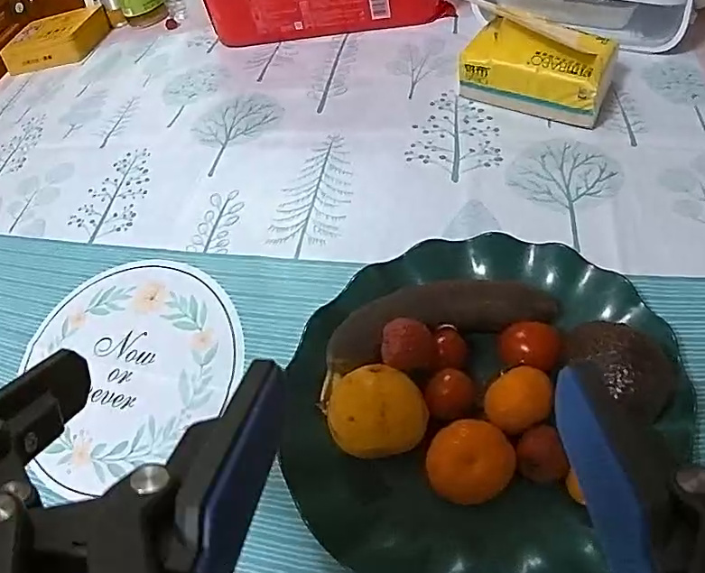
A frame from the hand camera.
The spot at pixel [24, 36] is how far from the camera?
About 72.7 centimeters
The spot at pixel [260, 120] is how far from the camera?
About 52.8 centimeters
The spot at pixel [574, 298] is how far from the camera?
About 33.3 centimeters
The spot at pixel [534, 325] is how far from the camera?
About 31.1 centimeters
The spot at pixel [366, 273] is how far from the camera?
About 36.0 centimeters
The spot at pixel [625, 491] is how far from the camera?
About 8.1 centimeters
